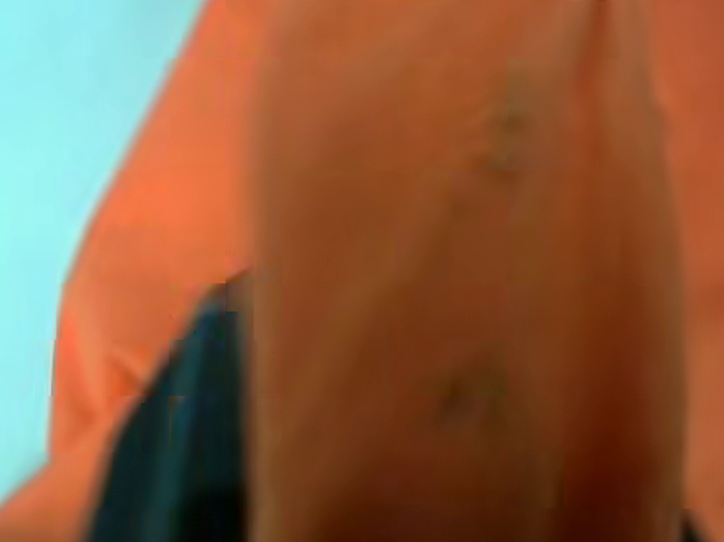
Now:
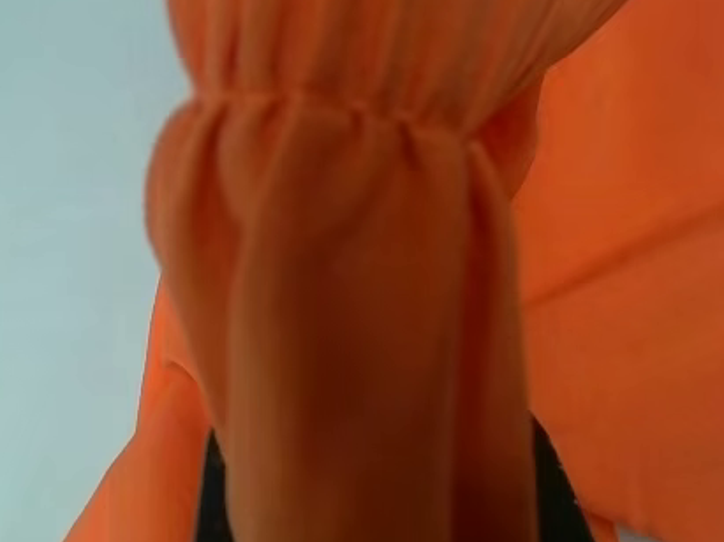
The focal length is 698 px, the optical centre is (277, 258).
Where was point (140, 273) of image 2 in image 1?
[32, 15]
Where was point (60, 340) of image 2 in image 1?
out of view
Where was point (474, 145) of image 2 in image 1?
moved
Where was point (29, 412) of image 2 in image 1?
out of view
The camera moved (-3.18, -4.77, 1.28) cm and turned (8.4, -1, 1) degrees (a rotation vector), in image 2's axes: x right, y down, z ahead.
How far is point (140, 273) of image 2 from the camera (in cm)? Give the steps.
In image 1: (32, 15)
Lens distortion: small
With the camera's turn undone = (32, 15) rotated by (-8.4, 1, -1) degrees = (51, 130)
Disparity in y = 130 - 273 = -143 px
Pixels from centre = 130 - 258 = -128 px
Depth = (focal length × move down - pixels from centre × move ahead) / disparity = (698 × (-4.77) - (-128) × 1.28) / (-143) = (-3329.46 - (-163.84)) / (-143) = -3165.62 / (-143) = 22.1 cm
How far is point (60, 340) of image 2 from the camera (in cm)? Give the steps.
In image 1: out of view, so can't triangulate
Depth by eye ≈ 21.1 cm
